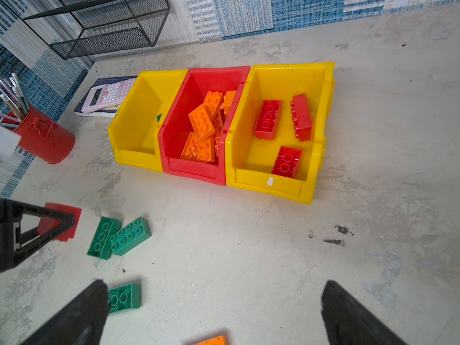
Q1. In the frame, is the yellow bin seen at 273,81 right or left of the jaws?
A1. Right

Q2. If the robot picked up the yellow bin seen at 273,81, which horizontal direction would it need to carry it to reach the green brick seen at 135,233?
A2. Left

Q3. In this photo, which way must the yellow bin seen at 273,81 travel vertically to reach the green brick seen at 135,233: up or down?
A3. Down

